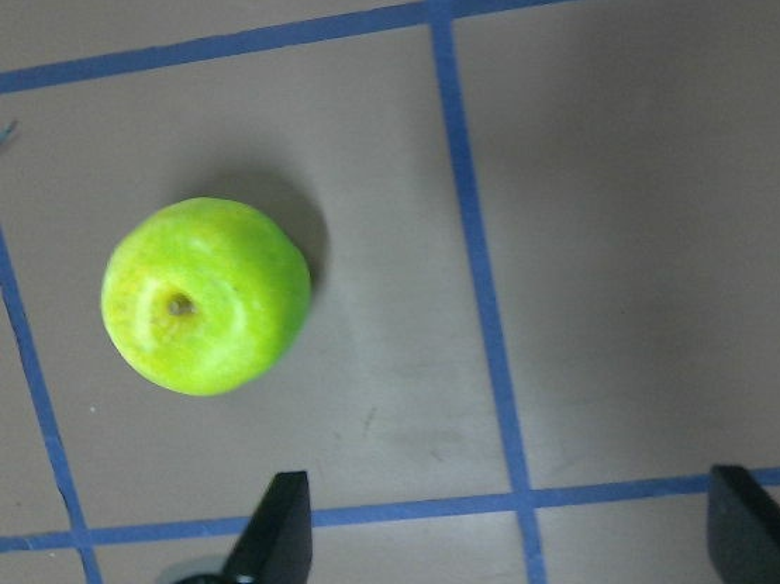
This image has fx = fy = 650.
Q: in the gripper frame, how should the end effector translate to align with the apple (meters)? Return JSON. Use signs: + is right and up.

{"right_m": -0.110, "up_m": 0.028}

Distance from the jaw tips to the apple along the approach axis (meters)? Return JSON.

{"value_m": 0.096}

